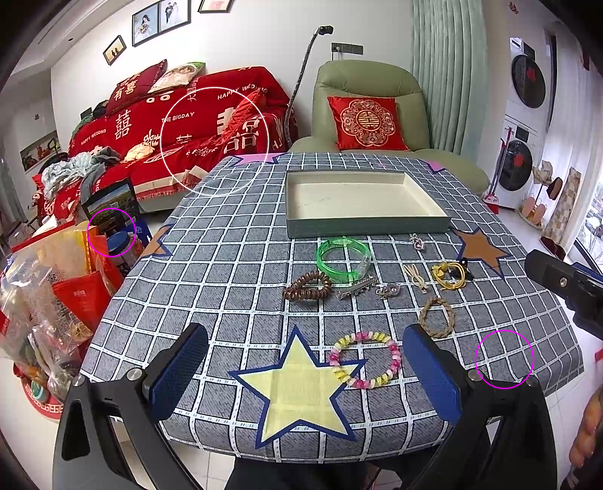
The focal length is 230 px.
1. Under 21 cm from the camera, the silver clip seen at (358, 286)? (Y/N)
N.
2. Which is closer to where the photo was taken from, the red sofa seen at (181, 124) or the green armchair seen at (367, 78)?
The green armchair.
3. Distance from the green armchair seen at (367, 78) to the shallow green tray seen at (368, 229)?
Approx. 135.2 cm.
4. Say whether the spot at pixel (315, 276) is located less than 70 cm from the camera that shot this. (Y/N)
Y.
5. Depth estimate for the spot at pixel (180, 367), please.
Approx. 7.6 cm.
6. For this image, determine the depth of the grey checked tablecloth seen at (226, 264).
Approx. 31.8 cm.
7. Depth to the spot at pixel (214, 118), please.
Approx. 138.9 cm.
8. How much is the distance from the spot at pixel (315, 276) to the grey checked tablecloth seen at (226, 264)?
Approx. 12.9 cm.
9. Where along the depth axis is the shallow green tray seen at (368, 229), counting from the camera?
Approx. 35.0 cm.
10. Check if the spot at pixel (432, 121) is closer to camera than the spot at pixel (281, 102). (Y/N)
Y.
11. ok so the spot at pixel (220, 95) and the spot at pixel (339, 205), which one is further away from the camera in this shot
The spot at pixel (220, 95).
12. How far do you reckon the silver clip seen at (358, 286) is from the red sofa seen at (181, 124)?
Approx. 183.6 cm.
